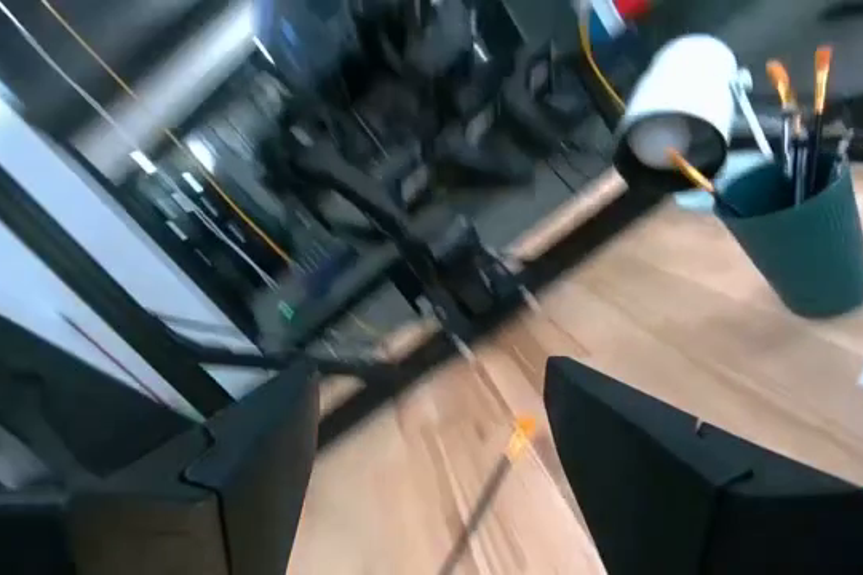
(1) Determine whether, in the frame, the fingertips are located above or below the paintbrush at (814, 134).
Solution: Below.
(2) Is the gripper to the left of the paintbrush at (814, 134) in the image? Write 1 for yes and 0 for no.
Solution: 1
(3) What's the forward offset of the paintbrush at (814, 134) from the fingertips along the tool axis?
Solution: 28.4 centimetres forward.
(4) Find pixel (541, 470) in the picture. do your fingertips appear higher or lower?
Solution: Higher.
